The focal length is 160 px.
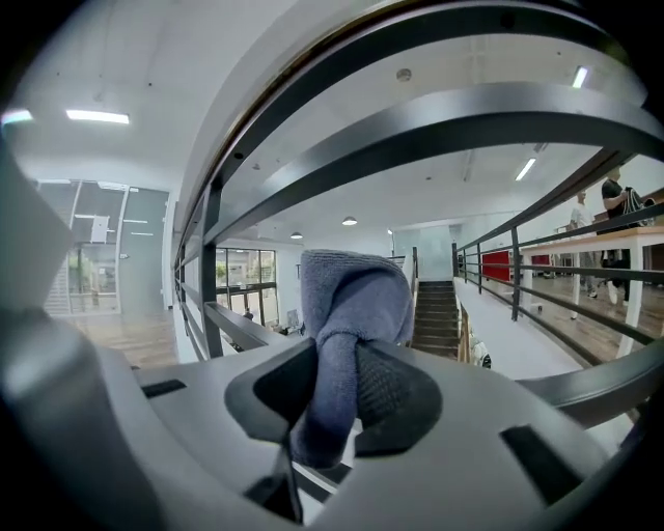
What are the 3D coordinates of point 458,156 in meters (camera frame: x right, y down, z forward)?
(3.708, -3.117, 3.331)

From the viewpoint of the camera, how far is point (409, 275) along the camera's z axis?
4.51 meters

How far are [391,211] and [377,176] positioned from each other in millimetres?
1703

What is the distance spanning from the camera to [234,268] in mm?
6846

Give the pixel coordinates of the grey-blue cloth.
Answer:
[350,296]

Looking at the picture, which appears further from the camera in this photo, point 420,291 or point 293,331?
point 293,331

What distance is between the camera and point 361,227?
7.08 metres

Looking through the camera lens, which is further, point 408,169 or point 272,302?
point 272,302

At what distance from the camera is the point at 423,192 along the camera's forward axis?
5247 millimetres

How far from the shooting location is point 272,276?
8451mm

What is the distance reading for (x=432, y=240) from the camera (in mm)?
6651

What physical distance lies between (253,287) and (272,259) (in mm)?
1914

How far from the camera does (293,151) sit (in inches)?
139.68

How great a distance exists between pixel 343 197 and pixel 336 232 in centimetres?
197.7

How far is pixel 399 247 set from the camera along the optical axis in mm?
7454

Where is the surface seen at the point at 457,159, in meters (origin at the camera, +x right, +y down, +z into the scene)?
(3.776, -3.107, 3.468)

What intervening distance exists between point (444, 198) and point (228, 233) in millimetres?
6780

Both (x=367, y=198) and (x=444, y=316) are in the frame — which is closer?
(x=444, y=316)
